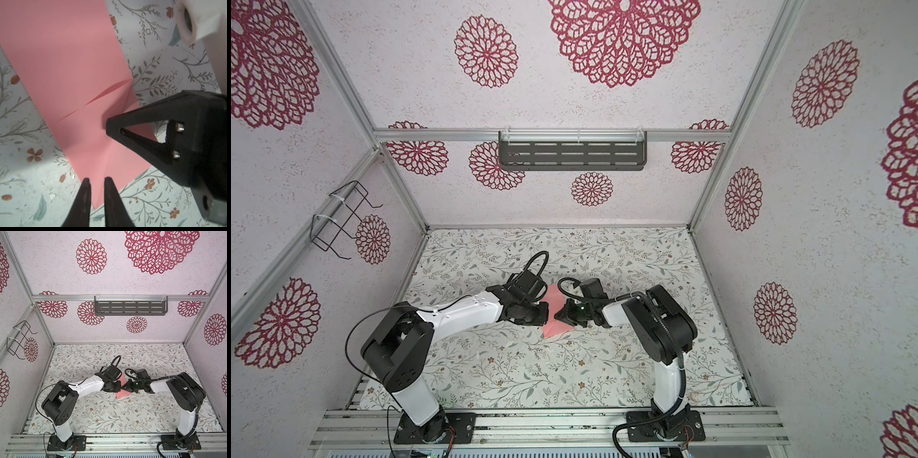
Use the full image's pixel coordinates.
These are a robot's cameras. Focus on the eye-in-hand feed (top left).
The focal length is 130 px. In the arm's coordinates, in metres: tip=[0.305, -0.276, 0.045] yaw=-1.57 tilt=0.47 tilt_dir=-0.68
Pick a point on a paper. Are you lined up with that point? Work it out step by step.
Paper: pixel (65, 59)
Spot straight below the gripper: (85, 159)
Error right in the image ≈ -0.017 m
Error up in the image ≈ 0.094 m
Image right, in the arm's axes = (cos(yaw), sin(yaw)) = (cos(-1.57), sin(-1.57)) = (0.001, -1.000)
Image up, in the arm's axes = (-sin(yaw), cos(yaw)) = (1.000, 0.001)
Move = error right · image right + error up · image up = -0.017 · (0.001, -1.000) + 0.094 · (1.000, 0.001) = (0.094, 0.017) m
Target = tip + move = (0.305, -0.276) + (0.094, 0.017) = (0.399, -0.259) m
Distance to move = √(0.094² + 0.017²) = 0.096 m
Lined up (within 0.02 m)? 0.096 ≥ 0.02, so no
